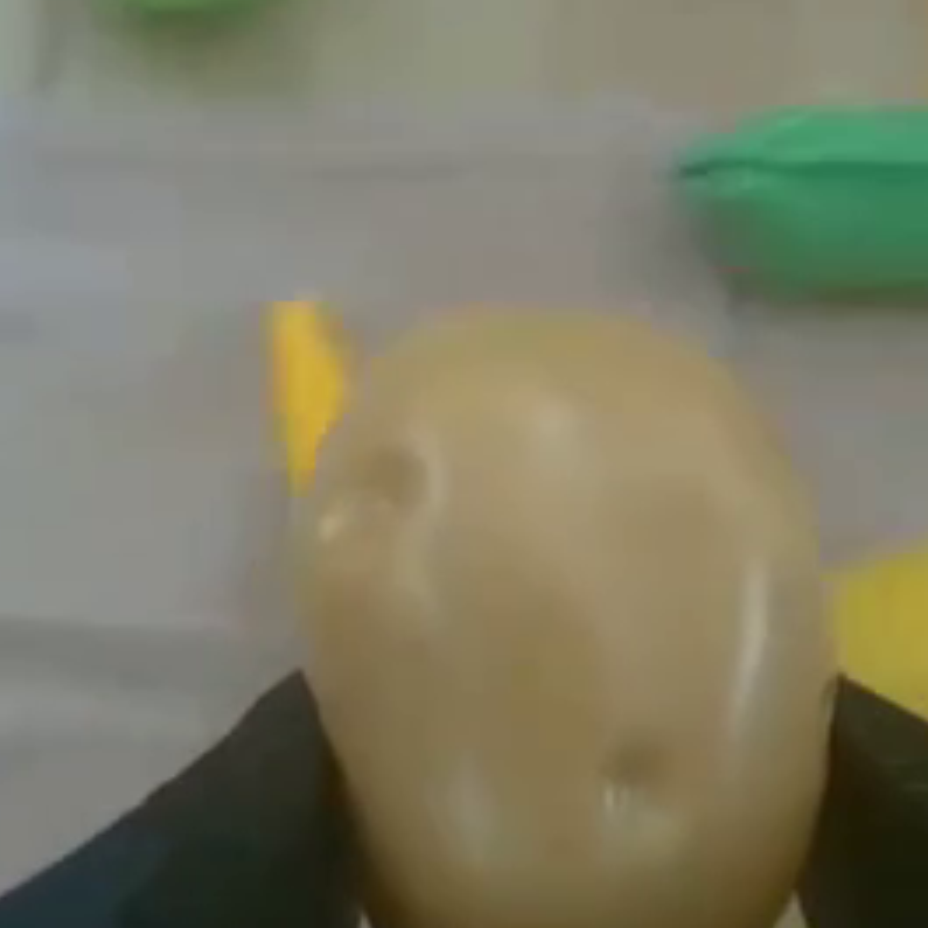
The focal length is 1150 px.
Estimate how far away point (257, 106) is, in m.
0.213
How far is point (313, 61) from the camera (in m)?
0.216
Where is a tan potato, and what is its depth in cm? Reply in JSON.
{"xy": [558, 534], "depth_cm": 8.2}
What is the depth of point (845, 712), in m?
0.091
